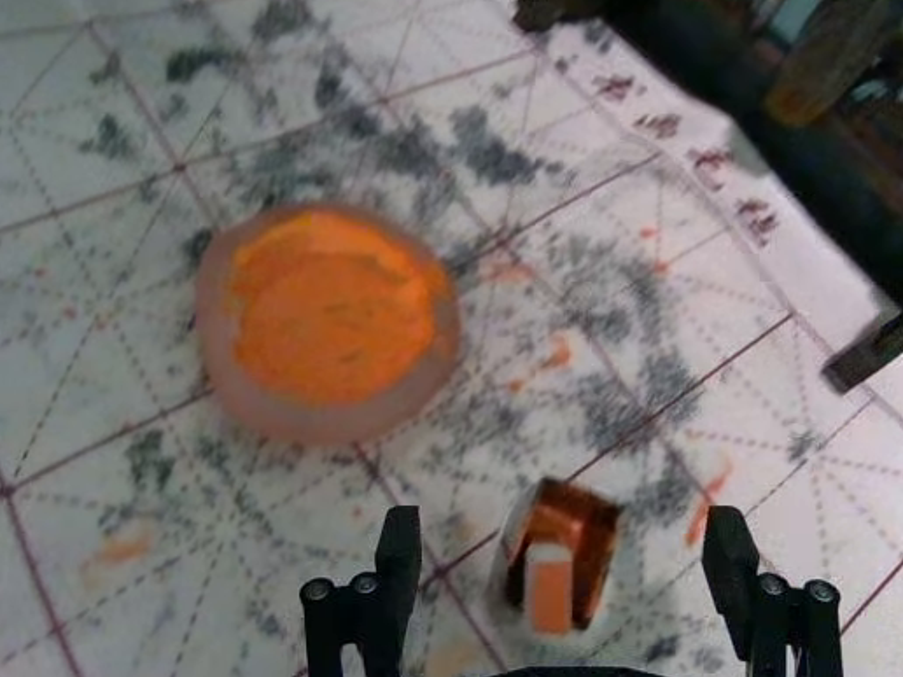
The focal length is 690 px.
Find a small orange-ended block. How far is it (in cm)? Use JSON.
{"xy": [548, 593], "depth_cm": 16.2}
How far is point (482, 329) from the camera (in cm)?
27.7
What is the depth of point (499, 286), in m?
0.289
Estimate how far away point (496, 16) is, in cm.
38.6
